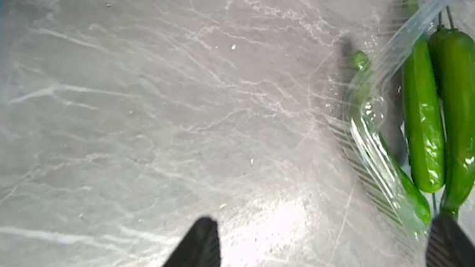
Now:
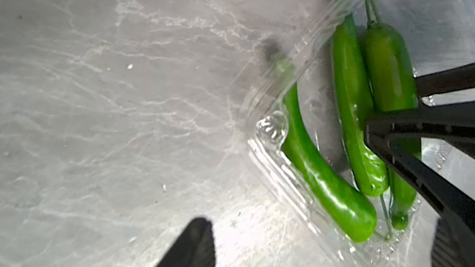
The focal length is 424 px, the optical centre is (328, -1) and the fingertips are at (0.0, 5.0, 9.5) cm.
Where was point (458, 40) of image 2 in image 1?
out of view
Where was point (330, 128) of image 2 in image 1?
[391, 125]
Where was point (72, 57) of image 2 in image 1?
[189, 33]
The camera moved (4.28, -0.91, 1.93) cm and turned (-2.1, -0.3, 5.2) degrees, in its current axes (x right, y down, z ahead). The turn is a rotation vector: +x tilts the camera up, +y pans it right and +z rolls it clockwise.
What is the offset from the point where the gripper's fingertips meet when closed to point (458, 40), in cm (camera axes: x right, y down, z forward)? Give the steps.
Match in image 1: out of view, so can't triangulate
Estimated depth ≈ 30.1 cm
Right of the camera ≈ 9.3 cm
Down from the camera ≈ 2.7 cm
From the fingertips = (right, down, depth) - fingertips = (9.3, 2.7, 30.1) - (0.0, 5.0, 9.5) = (9.3, -2.3, 20.6) cm
Between the fingers? no
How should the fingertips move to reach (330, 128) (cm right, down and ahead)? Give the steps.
Match in image 1: (391, 125)
Lens distortion: small
With the camera's turn undone = (391, 125) rotated by (2.1, 0.3, -5.2) degrees = (403, 102)
Disparity in x = 403 - 330 = 73 px
Pixels from centre = 403 - 328 = 75 px
Depth = (focal length · move right - pixels from centre · move ahead) / disparity = (424 · 4.28 - 75 · 1.93) / 73 = (1814.72 - 144.75) / 73 = 1669.97 / 73 = 22.9 cm
Right of the camera ≈ 0.1 cm
Down from the camera ≈ 6.6 cm
From the fingertips = (right, down, depth) - fingertips = (0.1, 6.6, 22.9) - (0.0, 5.0, 9.5) = (0.1, 1.6, 13.4) cm
Between the fingers? no
